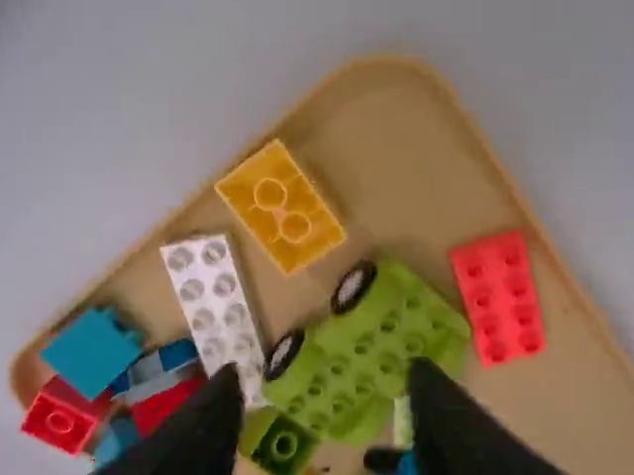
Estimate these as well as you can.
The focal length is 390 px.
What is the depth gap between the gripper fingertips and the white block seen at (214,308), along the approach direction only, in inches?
To be level with the white block seen at (214,308), the gripper must still advance 3.4 inches.
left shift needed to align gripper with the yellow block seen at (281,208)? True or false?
True
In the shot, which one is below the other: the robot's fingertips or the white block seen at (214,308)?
In the shot, the robot's fingertips are below the white block seen at (214,308).
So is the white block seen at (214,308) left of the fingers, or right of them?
Measured against the claw, the white block seen at (214,308) lies left.
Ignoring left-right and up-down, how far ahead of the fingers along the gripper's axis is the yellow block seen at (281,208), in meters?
In the pointing direction, the distance still to close between the jaws and the yellow block seen at (281,208) is 0.080 meters.
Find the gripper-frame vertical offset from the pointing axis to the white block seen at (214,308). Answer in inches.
The gripper's vertical error to the white block seen at (214,308), expressed in its own frame, is 1.6 inches down.
